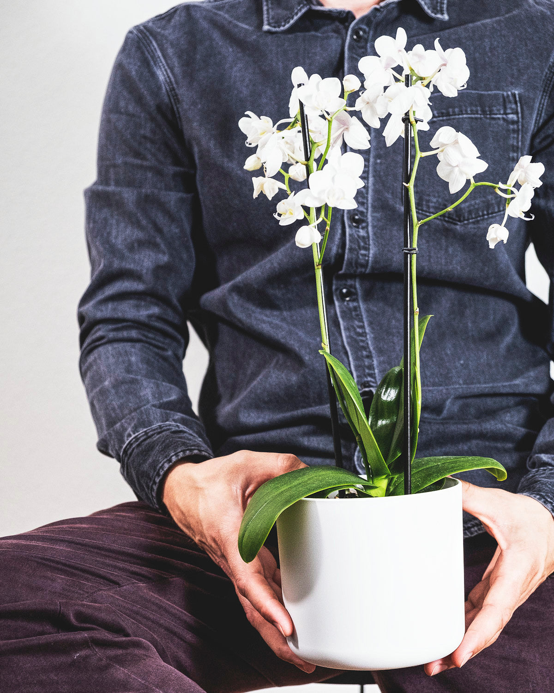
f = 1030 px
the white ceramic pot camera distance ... 74.5 cm.
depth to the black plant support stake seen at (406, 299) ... 76.3 cm.
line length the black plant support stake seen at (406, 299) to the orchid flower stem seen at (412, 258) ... 3.4 cm.
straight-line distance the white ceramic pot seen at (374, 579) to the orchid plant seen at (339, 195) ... 27.6 cm.
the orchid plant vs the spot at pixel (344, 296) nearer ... The orchid plant.
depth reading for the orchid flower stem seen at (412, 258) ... 77.6 cm.
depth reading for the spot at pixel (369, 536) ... 74.1 cm.
